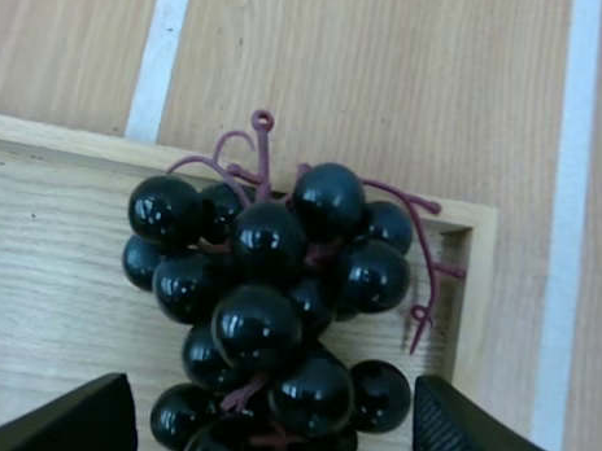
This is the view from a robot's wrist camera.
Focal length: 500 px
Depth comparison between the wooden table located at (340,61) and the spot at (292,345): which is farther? The wooden table located at (340,61) is further.
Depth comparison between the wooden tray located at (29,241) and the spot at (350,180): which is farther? The wooden tray located at (29,241) is further.
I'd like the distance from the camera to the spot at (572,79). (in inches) Around 7.6 inches.
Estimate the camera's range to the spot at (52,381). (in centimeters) The camera is 17.0 centimeters from the spot at (52,381).
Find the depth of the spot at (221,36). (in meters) That's 0.202 meters.
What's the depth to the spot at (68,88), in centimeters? About 19.9 centimeters from the camera.
